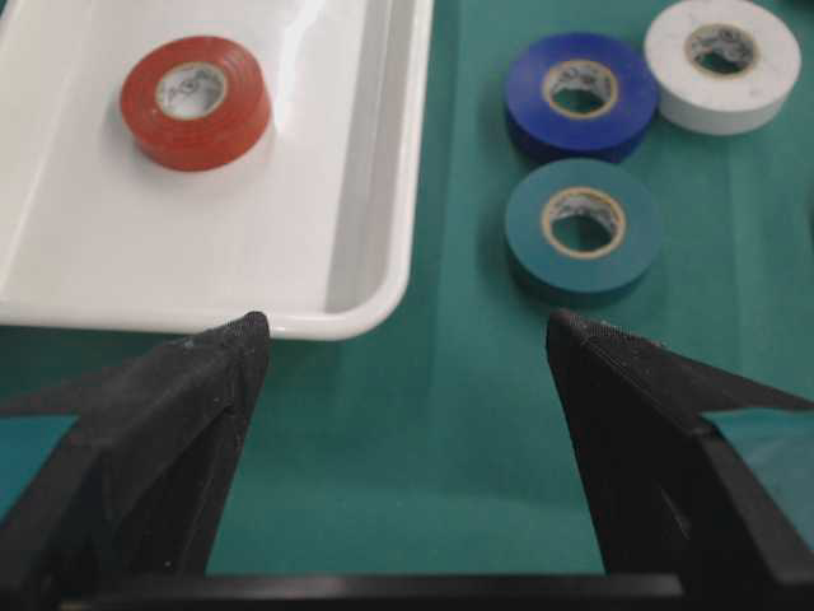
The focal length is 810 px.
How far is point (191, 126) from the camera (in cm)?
40.4
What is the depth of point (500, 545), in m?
0.328
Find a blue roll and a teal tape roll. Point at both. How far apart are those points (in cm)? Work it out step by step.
Blue roll: at (594, 64), depth ≈ 41.2 cm
Teal tape roll: at (592, 190), depth ≈ 38.0 cm
Offset across the image ≈ 6.9 cm
Depth offset = 41.2 − 38.0 = 3.2 cm
Straight-line distance = √(offset across the image² + depth offset²) = √(6.9² + 3.2²) = 7.6 cm
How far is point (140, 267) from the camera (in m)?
0.395
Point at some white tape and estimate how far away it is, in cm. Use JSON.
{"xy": [725, 60], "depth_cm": 43.1}
